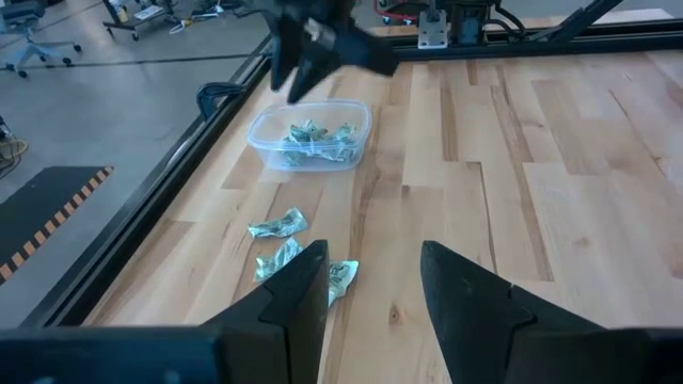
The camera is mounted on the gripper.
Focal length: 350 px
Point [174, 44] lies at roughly 336 cm from the camera.
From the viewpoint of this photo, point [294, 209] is 37 cm away.
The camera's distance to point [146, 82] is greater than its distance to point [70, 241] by 118 cm.
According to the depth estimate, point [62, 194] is 185 cm from the camera.
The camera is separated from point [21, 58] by 321 cm.
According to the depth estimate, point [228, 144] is 49 cm from the camera.
